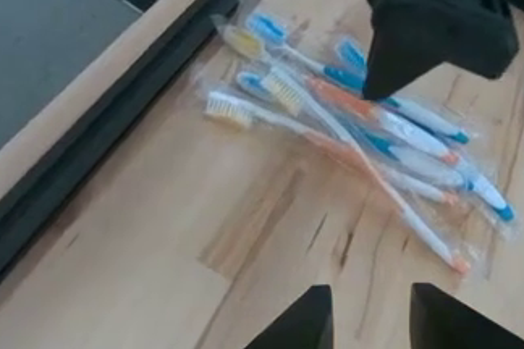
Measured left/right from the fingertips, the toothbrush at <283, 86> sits 42 millimetres to the left.
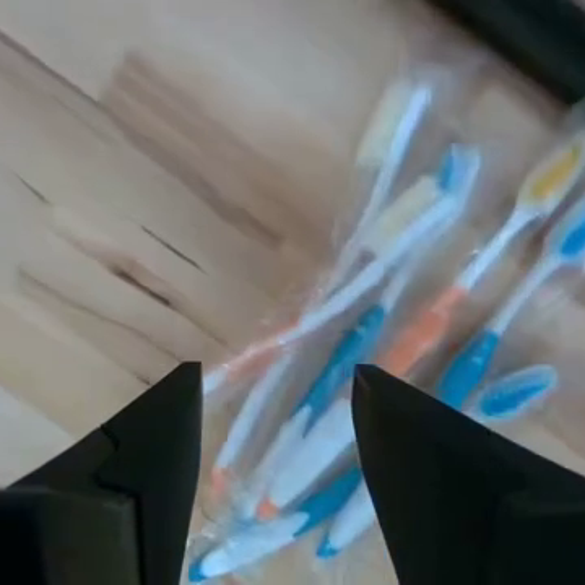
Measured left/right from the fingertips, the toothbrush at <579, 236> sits 113 millimetres to the right.
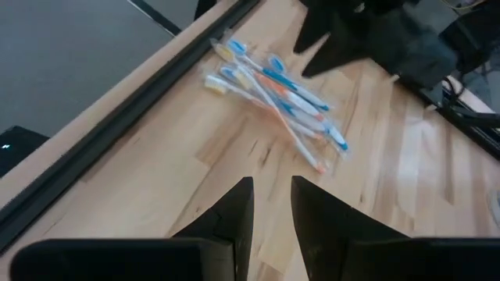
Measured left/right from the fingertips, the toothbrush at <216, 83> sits 58 millimetres to the left.
